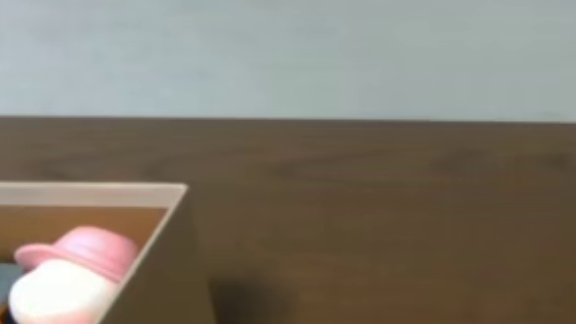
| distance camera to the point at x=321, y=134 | 59.6cm |
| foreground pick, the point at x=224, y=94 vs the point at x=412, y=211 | the point at x=412, y=211 |
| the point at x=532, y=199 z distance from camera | 46.4cm |
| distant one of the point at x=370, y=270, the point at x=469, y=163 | the point at x=469, y=163 |
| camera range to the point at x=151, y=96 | 64.6cm |
